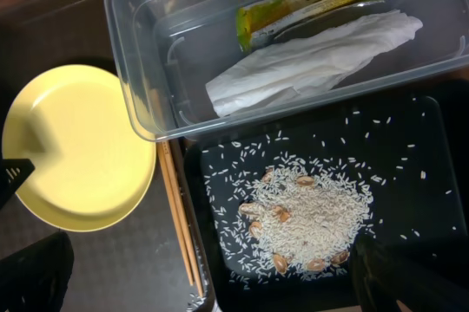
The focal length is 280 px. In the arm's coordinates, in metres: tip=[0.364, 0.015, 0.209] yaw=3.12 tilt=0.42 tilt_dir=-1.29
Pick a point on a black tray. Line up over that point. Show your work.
Black tray: pixel (413, 204)
Going straight down, the gripper lands at: (234, 181)
Error right in the picture: about 0.182 m
Error up in the picture: about -0.020 m
Picture right, in the arm's axes = (cos(yaw), sin(yaw)) = (cos(3.12), sin(3.12)) = (-1.000, 0.022)
Picture up, in the arm's axes = (-sin(yaw), cos(yaw)) = (-0.022, -1.000)
Move = error right * picture right + error up * picture up = 0.182 * (-1.000, 0.022) + (-0.020) * (-0.022, -1.000) = (-0.182, 0.024) m
Target = tip + move = (0.364, 0.015) + (-0.182, 0.024) = (0.182, 0.039) m
Length of the move = sqrt((-0.182)^2 + 0.024^2) = 0.184 m
Lined up before moving (within 0.02 m)? 0.184 >= 0.02, so no
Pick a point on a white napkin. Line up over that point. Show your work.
White napkin: pixel (298, 68)
Going straight down, the gripper lands at: (234, 181)
Error right in the picture: about 0.062 m
Error up in the picture: about 0.113 m
Picture right, in the arm's axes = (cos(yaw), sin(yaw)) = (cos(3.12), sin(3.12)) = (-1.000, 0.022)
Picture up, in the arm's axes = (-sin(yaw), cos(yaw)) = (-0.022, -1.000)
Move = error right * picture right + error up * picture up = 0.062 * (-1.000, 0.022) + 0.113 * (-0.022, -1.000) = (-0.064, -0.112) m
Target = tip + move = (0.364, 0.015) + (-0.064, -0.112) = (0.300, -0.097) m
Length of the move = sqrt((-0.064)^2 + (-0.112)^2) = 0.129 m
Lined up before moving (within 0.02 m)? 0.129 >= 0.02, so no
